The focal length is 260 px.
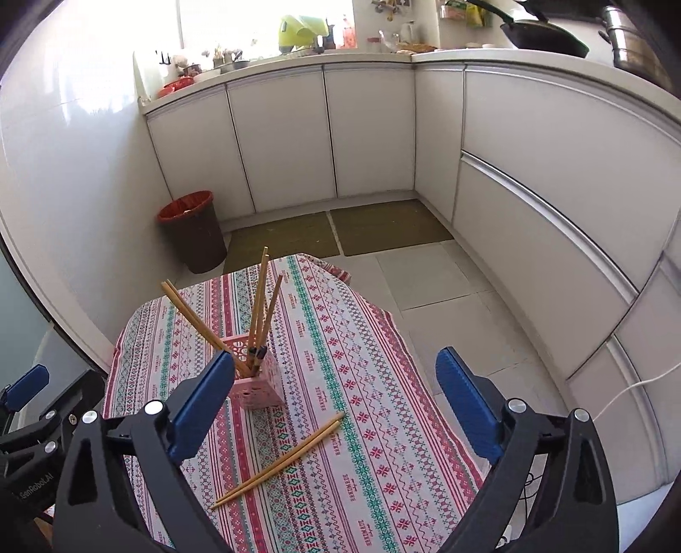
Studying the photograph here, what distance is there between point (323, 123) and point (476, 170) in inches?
25.50

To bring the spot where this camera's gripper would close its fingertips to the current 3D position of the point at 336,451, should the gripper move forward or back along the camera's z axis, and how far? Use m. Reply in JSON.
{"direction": "forward", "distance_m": 0.171}

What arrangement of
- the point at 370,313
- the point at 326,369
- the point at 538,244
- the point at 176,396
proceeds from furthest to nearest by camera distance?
the point at 538,244
the point at 370,313
the point at 326,369
the point at 176,396

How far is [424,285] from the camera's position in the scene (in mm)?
866

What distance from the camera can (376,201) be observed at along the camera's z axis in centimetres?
127.8

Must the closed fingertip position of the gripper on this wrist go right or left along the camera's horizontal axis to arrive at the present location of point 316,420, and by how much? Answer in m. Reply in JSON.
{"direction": "left", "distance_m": 0.030}

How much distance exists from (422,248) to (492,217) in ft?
1.165

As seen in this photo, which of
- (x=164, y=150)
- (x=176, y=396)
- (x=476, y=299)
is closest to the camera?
(x=176, y=396)

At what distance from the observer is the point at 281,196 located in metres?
1.175

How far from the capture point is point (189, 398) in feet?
0.239

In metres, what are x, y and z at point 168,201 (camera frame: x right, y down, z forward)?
(-0.786, -0.373, 1.009)

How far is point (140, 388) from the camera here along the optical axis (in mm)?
375

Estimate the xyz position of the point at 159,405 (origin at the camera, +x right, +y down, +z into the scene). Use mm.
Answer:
(-57, 40, 63)

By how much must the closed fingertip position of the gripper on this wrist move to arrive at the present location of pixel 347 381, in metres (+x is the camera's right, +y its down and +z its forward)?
(0.017, 0.116, 0.250)

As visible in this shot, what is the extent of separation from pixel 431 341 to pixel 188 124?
4.054ft

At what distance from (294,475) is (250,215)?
1.163 m

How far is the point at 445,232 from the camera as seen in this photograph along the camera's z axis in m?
1.080

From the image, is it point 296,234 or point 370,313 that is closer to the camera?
point 370,313

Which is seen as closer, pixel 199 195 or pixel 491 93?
pixel 491 93

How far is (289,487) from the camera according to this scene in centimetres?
26.1

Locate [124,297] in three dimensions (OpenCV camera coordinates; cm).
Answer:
(-68.5, 5.4, 64.6)

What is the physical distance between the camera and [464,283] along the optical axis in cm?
85.2

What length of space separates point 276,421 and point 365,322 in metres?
0.227

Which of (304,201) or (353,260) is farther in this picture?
(304,201)

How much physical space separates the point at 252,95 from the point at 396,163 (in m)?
0.726

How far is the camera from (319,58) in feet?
2.485

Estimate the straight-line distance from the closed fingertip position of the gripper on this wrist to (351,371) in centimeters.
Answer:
28.1
